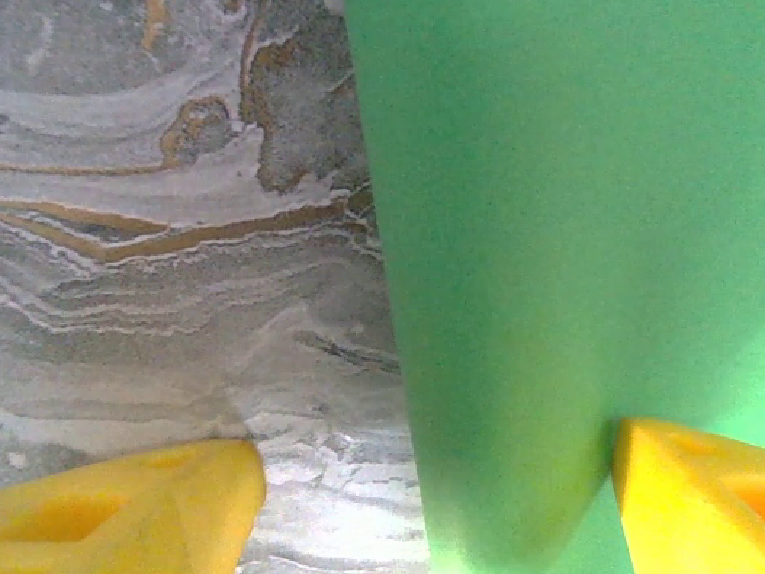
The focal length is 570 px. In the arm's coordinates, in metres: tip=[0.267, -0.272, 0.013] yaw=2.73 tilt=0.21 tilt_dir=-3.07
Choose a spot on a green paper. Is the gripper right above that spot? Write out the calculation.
Green paper: pixel (616, 83)
Spot straight below the gripper: (421, 447)
Gap right in the image ≈ 0.026 m
Gap up in the image ≈ 0.057 m
Image right, in the arm's axes = (cos(yaw), sin(yaw)) = (cos(2.73), sin(2.73)) = (-0.916, 0.400)
Image up, in the arm's axes = (-sin(yaw), cos(yaw)) = (-0.400, -0.916)
Move = gap right · image right + gap up · image up = 0.026 · (-0.916, 0.400) + 0.057 · (-0.400, -0.916) = (-0.047, -0.042) m
Target = tip + move = (0.267, -0.272) + (-0.047, -0.042) = (0.220, -0.314) m
Length of the move = √((-0.047)² + (-0.042)²) = 0.063 m
Lined up (within 0.02 m)? 0.063 ≥ 0.02, so no
